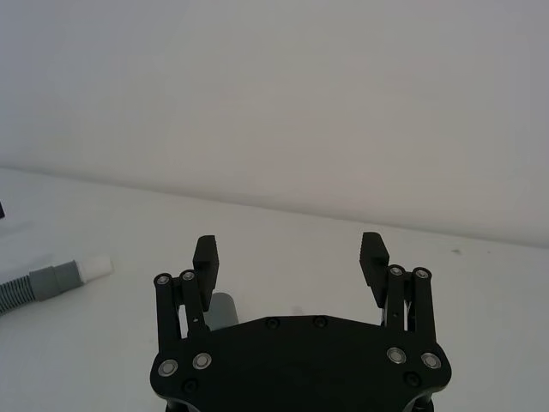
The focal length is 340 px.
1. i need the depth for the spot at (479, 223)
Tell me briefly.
From the lens, the spot at (479, 223) is about 39.5 cm away.
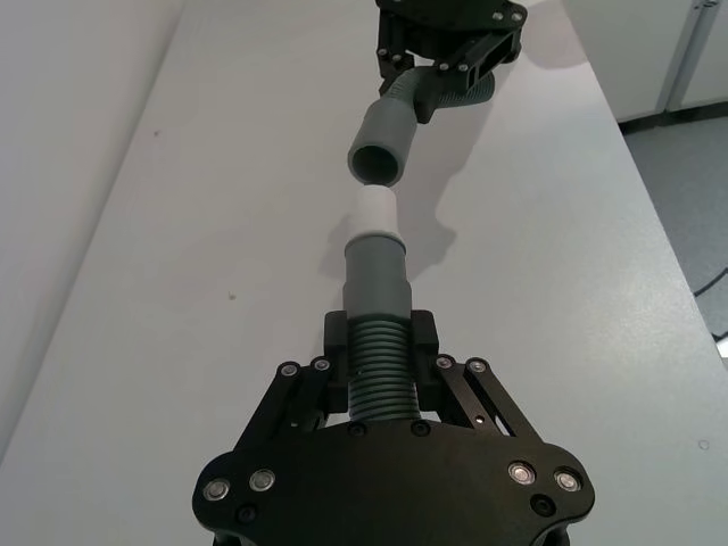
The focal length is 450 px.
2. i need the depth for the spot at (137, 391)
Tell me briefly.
From the lens, the spot at (137, 391) is about 30.1 cm away.
